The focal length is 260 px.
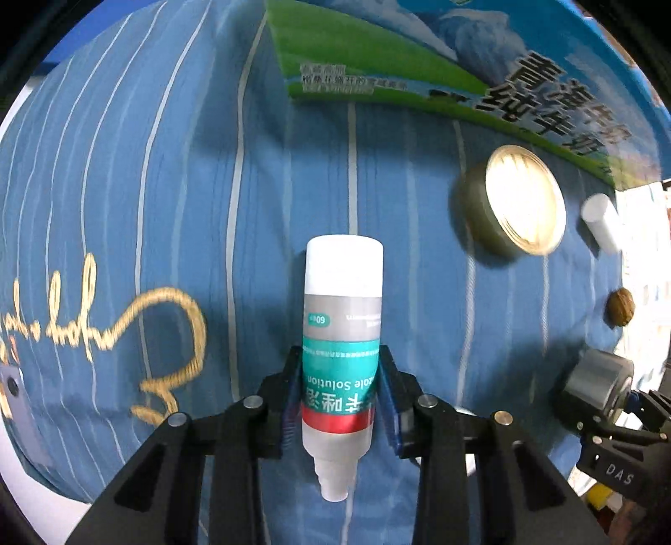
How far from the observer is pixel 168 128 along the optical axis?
0.381ft

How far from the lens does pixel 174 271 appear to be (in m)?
0.121

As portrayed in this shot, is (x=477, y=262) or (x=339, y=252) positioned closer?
(x=339, y=252)

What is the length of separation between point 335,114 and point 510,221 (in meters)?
0.108

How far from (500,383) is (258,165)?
0.613ft

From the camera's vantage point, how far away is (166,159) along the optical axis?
0.385 feet

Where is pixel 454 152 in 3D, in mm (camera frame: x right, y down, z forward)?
(66, -75, 121)

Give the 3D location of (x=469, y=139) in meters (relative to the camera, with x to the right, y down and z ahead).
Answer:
(0.078, -0.086, 0.120)

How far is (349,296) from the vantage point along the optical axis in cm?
9.5

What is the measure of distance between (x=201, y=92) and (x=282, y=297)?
147mm

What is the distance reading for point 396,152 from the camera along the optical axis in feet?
0.396

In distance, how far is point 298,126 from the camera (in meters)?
0.119

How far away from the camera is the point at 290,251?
122 millimetres

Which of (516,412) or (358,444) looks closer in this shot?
(358,444)

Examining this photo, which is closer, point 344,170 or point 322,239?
point 322,239

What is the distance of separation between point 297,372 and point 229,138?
12.7 centimetres

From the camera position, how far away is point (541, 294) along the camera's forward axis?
12.5cm
